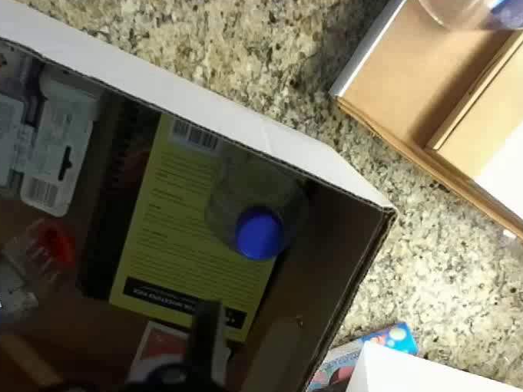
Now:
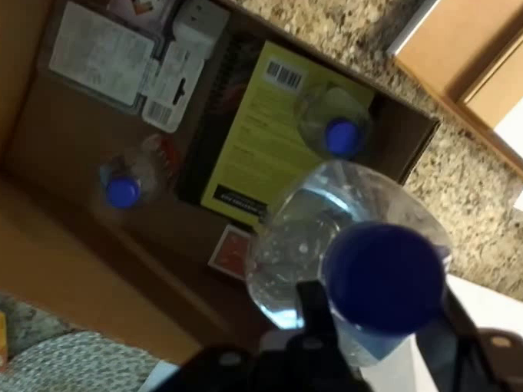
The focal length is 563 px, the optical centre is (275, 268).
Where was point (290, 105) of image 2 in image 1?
[208, 171]
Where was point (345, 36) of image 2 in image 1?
[275, 76]
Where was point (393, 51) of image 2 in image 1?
[337, 93]
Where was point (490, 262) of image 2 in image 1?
[483, 337]
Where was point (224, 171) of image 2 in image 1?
[133, 260]
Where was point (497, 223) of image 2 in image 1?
[488, 290]
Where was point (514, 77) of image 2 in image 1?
[494, 113]
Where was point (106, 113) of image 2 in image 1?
out of view
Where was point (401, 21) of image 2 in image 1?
[344, 52]
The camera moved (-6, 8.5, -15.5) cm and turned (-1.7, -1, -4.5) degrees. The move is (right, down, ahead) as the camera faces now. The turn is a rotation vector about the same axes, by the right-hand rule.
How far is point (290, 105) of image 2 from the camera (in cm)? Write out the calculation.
Same point in image 1: (208, 171)
Lens distortion: small
Corrected for the turn = (208, 171) rotated by (1.7, 1, 4.5) degrees = (226, 149)
Disparity in x = 226 − 290 = -64 px
Pixels from centre = 226 − 275 = -49 px
Depth = (focal length × move right − pixels from centre × move ahead) ÷ disparity = (563 × (-6) − (-49) × (-15.5)) ÷ (-64) = (-3378 − 759.5) ÷ (-64) = -4137.5 ÷ (-64) = 64.6 cm
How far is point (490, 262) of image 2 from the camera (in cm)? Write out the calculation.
Same point in image 1: (483, 337)
Lens distortion: small
Corrected for the turn = (483, 337) rotated by (1.7, 1, 4.5) degrees = (488, 337)
Disparity in y = 337 − 262 = 75 px
Pixels from centre = 337 − 268 = 69 px
Depth = (focal length × move down − pixels from centre × move ahead) ÷ disparity = (563 × 8.5 − 69 × (-15.5)) ÷ 75 = (4785.5 − (-1069.5)) ÷ 75 = 5855 ÷ 75 = 78.1 cm
